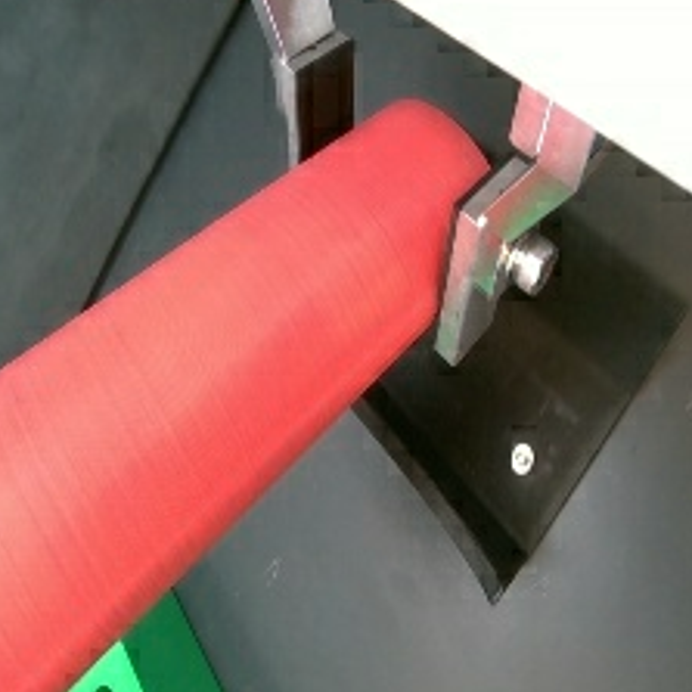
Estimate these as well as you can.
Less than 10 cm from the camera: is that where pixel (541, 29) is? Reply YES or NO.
YES
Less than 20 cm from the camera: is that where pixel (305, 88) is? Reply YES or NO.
YES
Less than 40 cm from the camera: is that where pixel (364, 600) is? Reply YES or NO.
YES
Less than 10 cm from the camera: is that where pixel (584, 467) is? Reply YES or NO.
NO
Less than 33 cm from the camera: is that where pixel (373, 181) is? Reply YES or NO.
YES
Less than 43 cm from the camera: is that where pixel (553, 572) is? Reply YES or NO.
YES
